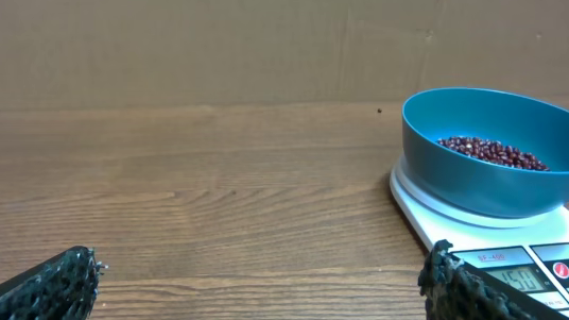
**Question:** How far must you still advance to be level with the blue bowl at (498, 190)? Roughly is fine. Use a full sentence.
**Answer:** The gripper's remaining advance to be level with the blue bowl at (498, 190) is 6 in.

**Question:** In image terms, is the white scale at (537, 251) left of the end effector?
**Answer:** No.

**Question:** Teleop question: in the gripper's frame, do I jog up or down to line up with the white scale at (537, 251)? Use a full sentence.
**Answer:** To aim directly at the white scale at (537, 251), the end effector must shift, in its own frame, down.

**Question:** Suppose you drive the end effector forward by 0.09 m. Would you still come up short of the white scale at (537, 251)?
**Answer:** Yes.

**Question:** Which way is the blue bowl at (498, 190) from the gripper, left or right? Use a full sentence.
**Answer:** Relative to the gripper, the blue bowl at (498, 190) is on the right.

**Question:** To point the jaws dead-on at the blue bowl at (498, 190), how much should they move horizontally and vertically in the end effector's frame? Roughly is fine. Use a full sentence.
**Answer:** Aligning the claw with the blue bowl at (498, 190) in the gripper frame takes 7 in right and 3 in down.

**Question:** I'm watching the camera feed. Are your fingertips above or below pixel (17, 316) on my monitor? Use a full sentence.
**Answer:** In the image, the fingertips are above pixel (17, 316).

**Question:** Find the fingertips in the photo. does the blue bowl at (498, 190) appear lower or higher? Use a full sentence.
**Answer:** In the photo, the blue bowl at (498, 190) appears higher than the fingertips.

